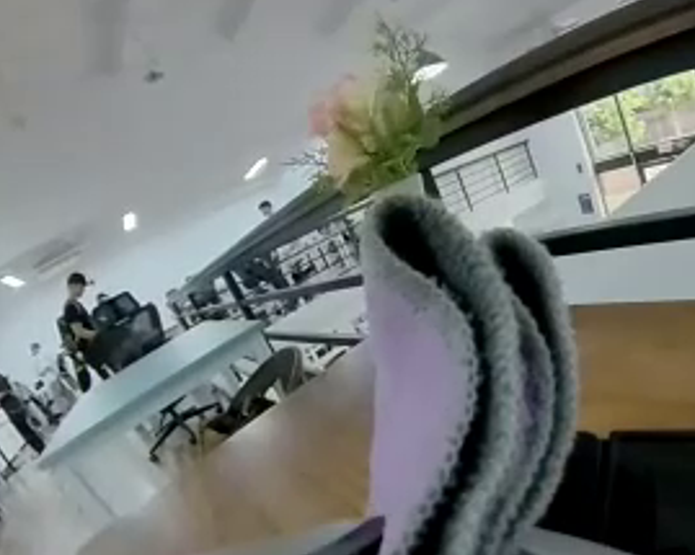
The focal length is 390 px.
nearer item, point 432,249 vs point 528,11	Point 432,249
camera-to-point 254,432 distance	20 in
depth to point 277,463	16 in
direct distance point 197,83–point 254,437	223 in
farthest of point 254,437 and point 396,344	Point 254,437
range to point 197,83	199 in
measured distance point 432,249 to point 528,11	259 in
